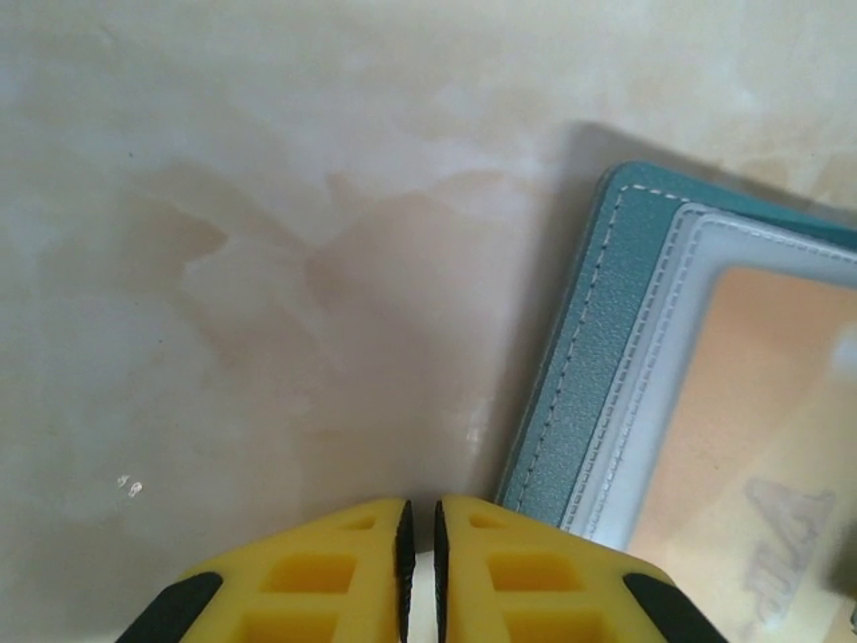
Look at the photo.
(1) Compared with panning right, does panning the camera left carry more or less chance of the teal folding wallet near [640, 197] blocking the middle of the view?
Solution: Less.
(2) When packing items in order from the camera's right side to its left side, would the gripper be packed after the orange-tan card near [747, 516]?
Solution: Yes.
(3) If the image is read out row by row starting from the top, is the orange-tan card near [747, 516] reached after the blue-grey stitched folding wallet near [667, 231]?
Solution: Yes.
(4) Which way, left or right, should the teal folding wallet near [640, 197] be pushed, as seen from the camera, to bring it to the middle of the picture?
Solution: Left.
